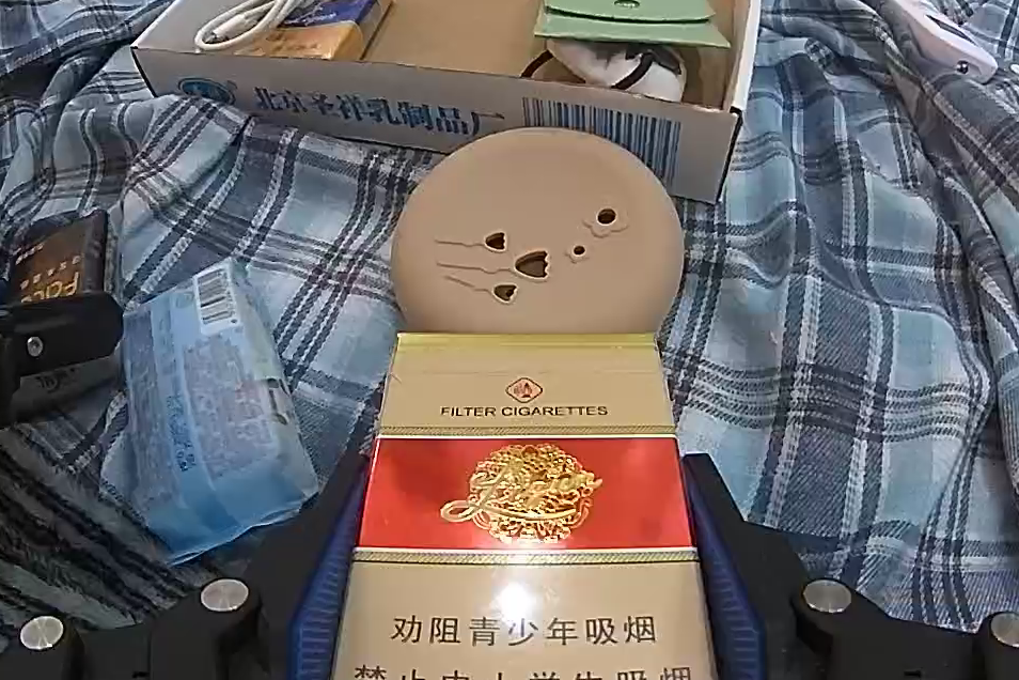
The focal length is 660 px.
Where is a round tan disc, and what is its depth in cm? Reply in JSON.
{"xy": [539, 230], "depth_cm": 17.8}
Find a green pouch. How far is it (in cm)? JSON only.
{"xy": [581, 8], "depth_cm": 23.4}
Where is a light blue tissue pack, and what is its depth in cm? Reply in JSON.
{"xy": [219, 457], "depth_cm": 13.7}
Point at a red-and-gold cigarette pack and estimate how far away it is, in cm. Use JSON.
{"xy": [522, 621], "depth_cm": 8.6}
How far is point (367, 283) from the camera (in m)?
0.193
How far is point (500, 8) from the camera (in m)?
0.283
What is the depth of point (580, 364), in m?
0.128
